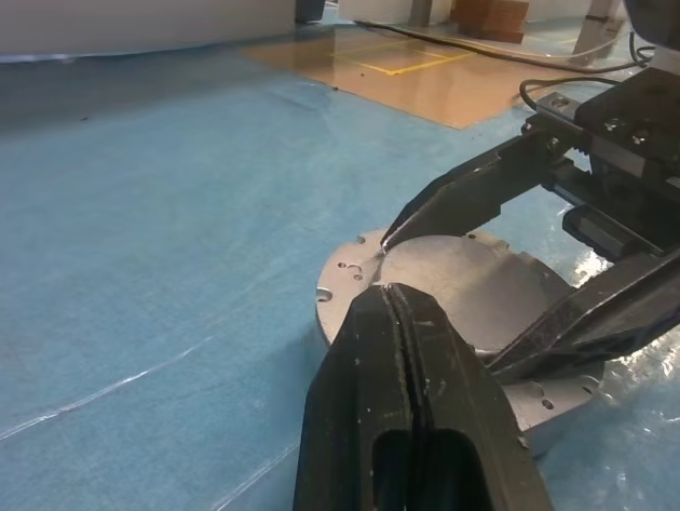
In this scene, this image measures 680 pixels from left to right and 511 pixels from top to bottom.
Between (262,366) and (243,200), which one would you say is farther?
(243,200)

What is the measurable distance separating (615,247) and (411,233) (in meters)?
0.070

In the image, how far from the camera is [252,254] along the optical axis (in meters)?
0.219

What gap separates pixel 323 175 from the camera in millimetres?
299

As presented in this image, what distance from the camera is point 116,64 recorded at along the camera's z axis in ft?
1.622

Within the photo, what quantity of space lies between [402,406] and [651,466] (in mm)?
135

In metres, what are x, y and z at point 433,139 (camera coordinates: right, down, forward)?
(0.083, -0.102, 0.374)

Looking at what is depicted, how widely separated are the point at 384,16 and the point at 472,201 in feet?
2.749

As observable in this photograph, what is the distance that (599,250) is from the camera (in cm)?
14.9

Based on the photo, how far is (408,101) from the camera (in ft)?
1.506

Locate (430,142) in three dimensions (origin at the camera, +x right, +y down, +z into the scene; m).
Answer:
(0.079, -0.098, 0.368)

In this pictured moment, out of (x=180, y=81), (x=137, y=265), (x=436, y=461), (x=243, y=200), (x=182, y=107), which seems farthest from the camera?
(x=180, y=81)

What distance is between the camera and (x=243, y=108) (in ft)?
1.318

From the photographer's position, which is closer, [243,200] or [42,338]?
[42,338]

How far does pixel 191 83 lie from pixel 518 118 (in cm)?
35.1

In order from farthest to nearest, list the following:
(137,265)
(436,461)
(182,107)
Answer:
(182,107) > (137,265) > (436,461)

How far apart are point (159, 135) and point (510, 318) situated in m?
0.310

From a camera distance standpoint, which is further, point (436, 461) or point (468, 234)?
point (468, 234)

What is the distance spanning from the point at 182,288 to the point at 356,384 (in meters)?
0.150

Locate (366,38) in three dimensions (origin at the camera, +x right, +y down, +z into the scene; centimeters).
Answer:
(4.7, -38.1, 73.9)

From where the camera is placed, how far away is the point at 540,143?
15.9 centimetres

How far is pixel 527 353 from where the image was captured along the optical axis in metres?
0.111

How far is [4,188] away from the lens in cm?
25.7
